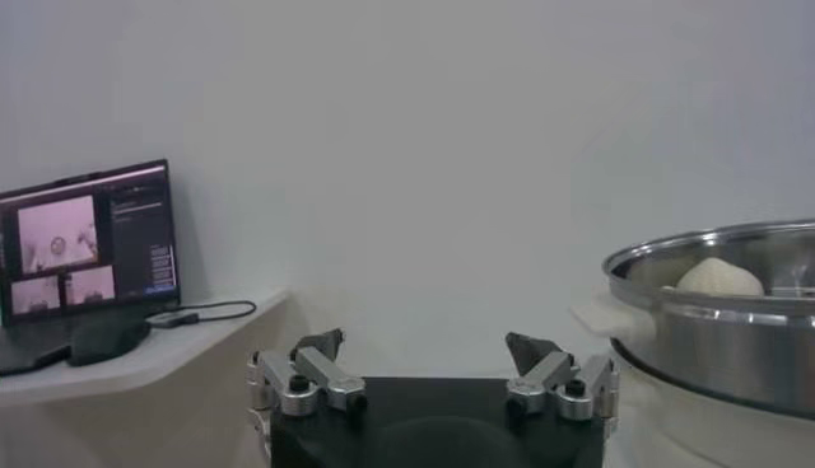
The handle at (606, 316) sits 34.9 cm from the camera.
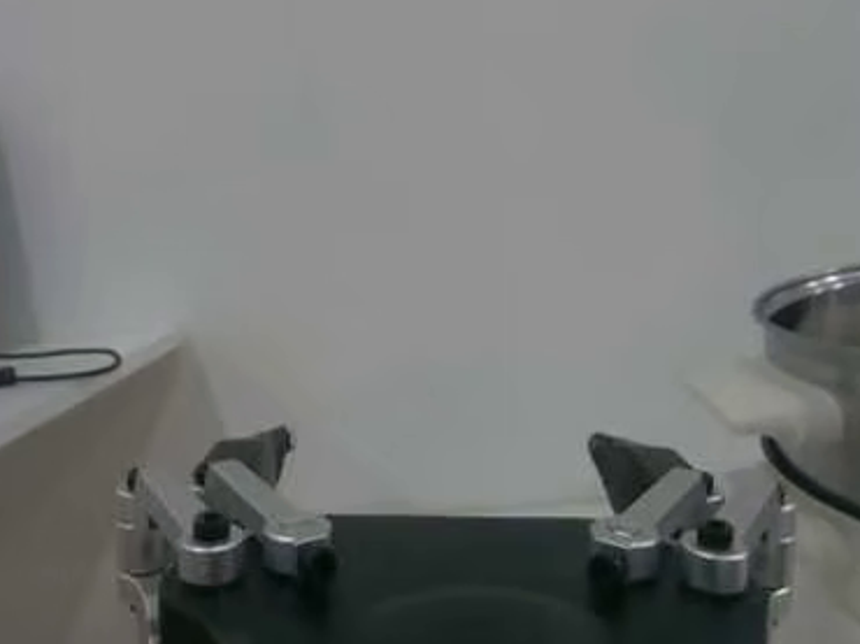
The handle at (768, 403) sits 34.3 cm from the camera.
